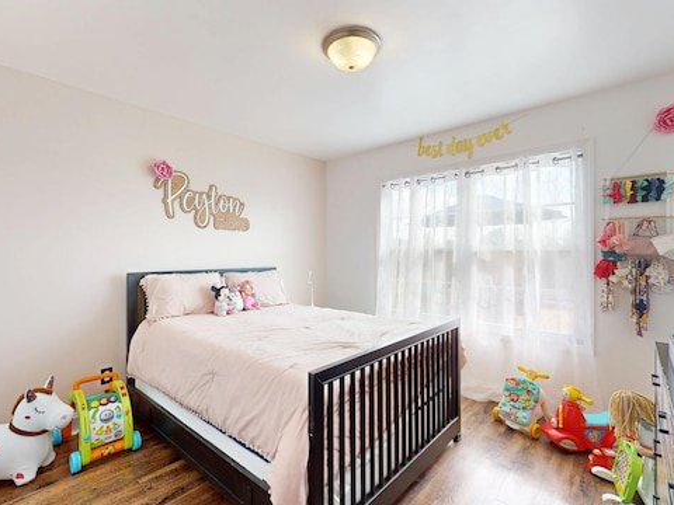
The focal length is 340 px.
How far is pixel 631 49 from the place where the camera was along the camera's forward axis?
78.4 inches

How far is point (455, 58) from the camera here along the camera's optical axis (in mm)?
2057

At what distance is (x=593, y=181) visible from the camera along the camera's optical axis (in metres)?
2.50

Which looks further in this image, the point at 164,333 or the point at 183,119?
the point at 183,119

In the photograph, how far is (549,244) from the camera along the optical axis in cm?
267

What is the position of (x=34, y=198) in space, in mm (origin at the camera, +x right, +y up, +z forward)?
(-2006, 358, 2224)

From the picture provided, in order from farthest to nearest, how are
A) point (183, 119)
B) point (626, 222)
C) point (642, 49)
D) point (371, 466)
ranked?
1. point (183, 119)
2. point (626, 222)
3. point (642, 49)
4. point (371, 466)

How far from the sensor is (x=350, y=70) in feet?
6.63

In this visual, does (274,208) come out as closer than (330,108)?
No

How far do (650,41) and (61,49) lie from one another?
3.29 metres

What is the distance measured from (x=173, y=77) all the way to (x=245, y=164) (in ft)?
4.04

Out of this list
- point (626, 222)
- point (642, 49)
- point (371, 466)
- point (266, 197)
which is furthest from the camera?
point (266, 197)

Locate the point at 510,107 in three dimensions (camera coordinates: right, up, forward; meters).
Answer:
(1.35, 1.13, 2.72)

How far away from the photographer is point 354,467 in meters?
1.41

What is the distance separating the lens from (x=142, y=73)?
2205 mm

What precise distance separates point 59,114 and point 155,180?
2.37 feet

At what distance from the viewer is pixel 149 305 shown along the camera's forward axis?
98.5 inches

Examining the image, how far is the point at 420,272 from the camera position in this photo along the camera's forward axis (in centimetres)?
338

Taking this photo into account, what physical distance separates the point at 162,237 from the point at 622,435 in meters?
3.39

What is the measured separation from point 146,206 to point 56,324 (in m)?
1.04

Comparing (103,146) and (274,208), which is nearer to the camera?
(103,146)

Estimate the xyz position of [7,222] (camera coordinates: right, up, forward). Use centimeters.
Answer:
(-209, 19, 213)

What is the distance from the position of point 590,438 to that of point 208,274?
2.93m
